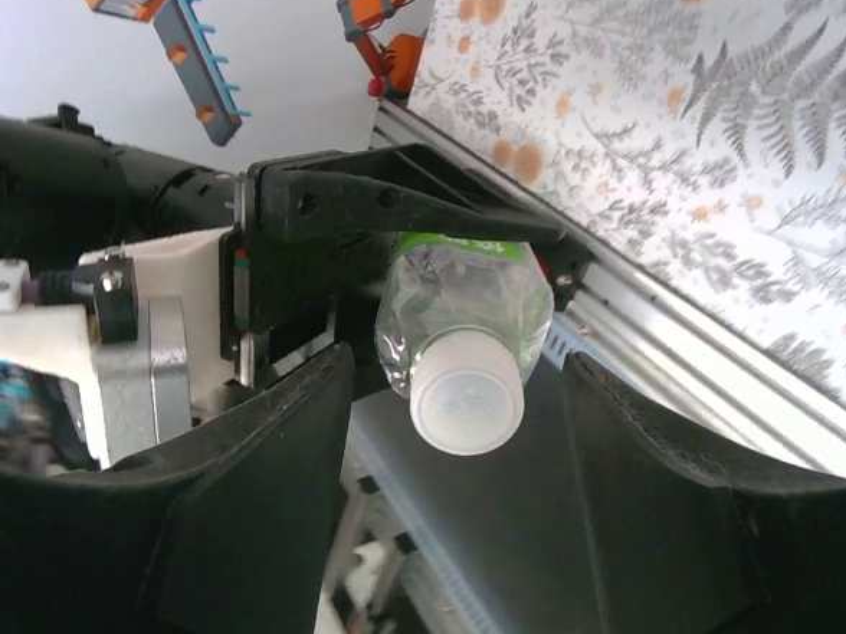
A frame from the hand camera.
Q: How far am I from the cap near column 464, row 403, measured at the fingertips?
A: 0.013 m.
